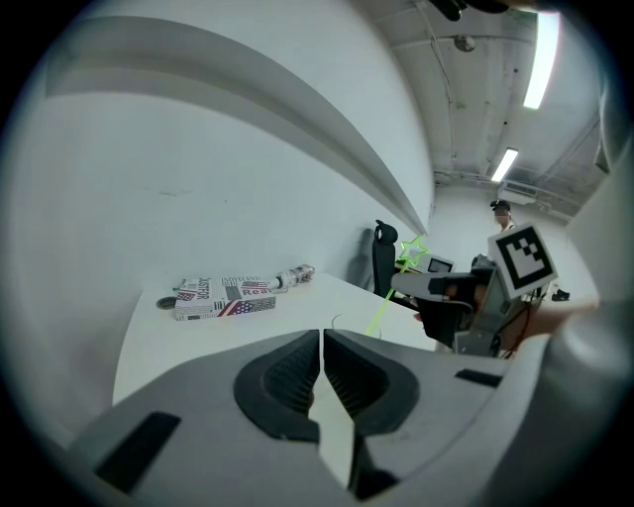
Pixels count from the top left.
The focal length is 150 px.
Camera distance of the spot at pixel (241, 341)?
26.6 centimetres
Camera distance of the spot at pixel (389, 124)?
81.5 centimetres
Depth estimate for the spot at pixel (237, 236), please.
48.5 centimetres
Looking at this photo, what's the depth of the spot at pixel (203, 134)?
32.2 centimetres
Measured from the camera, is the spot at pixel (266, 229) farther than the spot at pixel (426, 167)? Reply YES or NO.
NO
Depth of the spot at pixel (439, 219) from the viewer?
356.7 centimetres
What is the direct line distance between the spot at pixel (241, 341) and the spot at pixel (426, 167)?
323.9 centimetres
